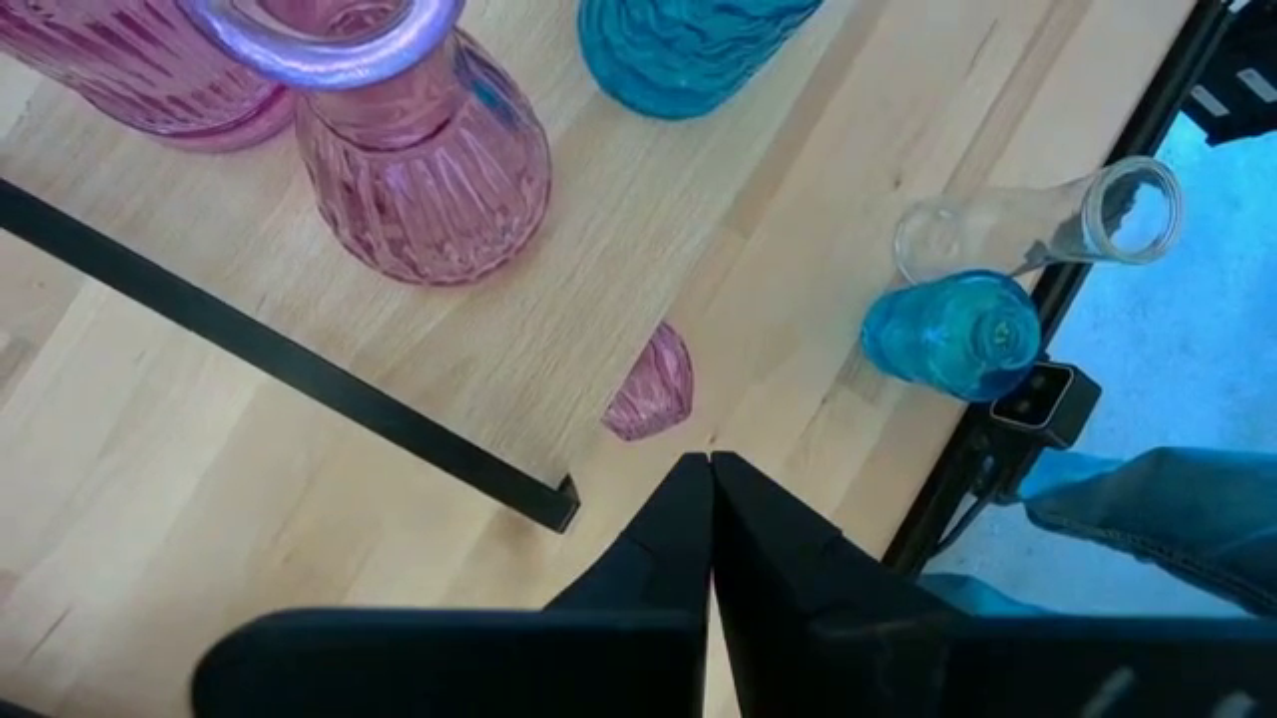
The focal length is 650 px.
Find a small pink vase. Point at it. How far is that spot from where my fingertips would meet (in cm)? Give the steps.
Where the fingertips would meet: pixel (704, 478), depth: about 11.0 cm
Small pink vase: pixel (653, 383), depth: about 33.0 cm
Forward = object depth - fingertip depth = 33.0 - 11.0 = 22.0 cm
Right of the fingertips: about -0.5 cm
Down from the fingertips: about -1.0 cm
Distance = sqrt(forward^2 + right^2 + down^2) = sqrt(22.0^2 + (-0.5)^2 + (-1.0)^2) = 22.0 cm
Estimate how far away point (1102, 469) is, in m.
0.907
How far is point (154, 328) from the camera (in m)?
0.326
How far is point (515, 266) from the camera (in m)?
0.220
